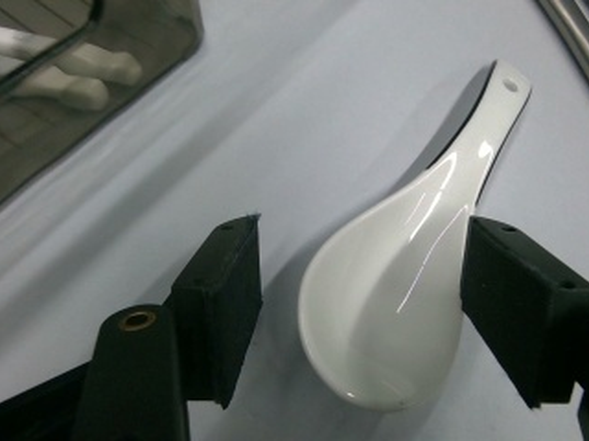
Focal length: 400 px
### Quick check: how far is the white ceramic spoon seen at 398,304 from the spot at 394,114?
2.9 inches

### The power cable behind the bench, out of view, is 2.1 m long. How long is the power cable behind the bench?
2.1 m

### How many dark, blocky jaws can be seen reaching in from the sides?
There are two of them.

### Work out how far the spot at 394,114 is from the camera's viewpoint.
5.5 inches

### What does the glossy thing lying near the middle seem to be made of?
Glazed ceramic

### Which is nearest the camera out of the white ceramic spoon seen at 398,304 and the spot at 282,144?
the white ceramic spoon seen at 398,304

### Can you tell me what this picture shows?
A white soup spoon lies on a pale surface between black gripper jaws, with part of a see-through container holding pale-handled items at the upper left.

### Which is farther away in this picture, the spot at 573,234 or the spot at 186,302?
the spot at 573,234

